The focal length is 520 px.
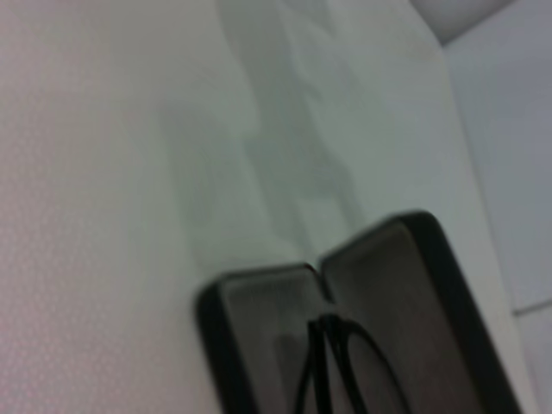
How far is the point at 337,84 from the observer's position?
1.155ft

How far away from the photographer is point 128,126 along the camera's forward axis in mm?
195

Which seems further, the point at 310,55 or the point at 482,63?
the point at 482,63

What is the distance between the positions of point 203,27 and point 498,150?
350 millimetres

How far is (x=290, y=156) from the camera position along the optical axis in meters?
0.275

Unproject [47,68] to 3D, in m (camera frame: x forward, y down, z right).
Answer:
(0.176, -0.047, -0.078)

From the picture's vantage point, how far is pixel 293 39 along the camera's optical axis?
0.324 meters

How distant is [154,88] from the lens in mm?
213

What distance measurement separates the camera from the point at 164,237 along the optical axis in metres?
0.190

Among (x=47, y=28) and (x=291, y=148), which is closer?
(x=47, y=28)

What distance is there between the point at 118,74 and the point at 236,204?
7.1 centimetres

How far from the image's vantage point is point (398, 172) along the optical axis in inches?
14.96

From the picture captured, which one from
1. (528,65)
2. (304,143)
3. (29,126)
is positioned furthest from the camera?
(528,65)

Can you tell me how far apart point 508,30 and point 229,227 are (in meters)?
0.434

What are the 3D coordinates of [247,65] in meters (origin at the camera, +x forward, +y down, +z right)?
(0.275, -0.075, -0.018)

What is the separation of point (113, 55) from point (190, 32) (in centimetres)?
5.4

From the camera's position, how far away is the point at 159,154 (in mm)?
202
